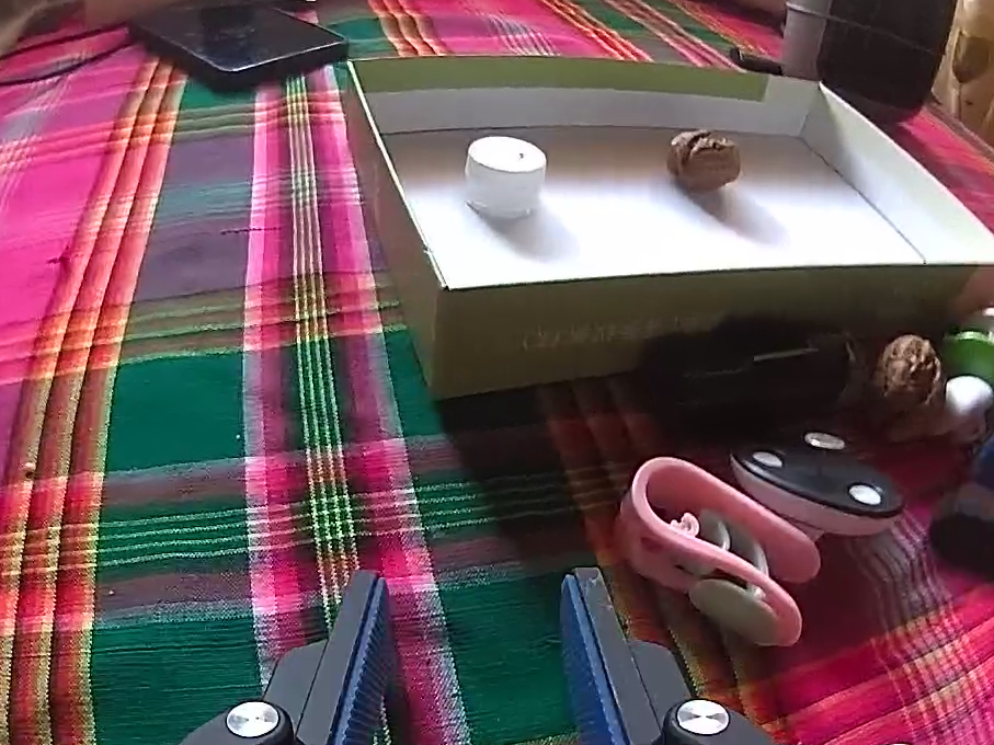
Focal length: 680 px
Question: With pixel x growing to the right, is the x of the white cup minus the x of the walnut negative or positive?
Answer: negative

Question: Scanning this image right to left, as in Arabic, would you reach the walnut before or after the centre?
Answer: before

Question: From the camera's view, which of left or right makes the statement 'the white cup lies to the ___ of the pink clip' untrue?
Answer: right

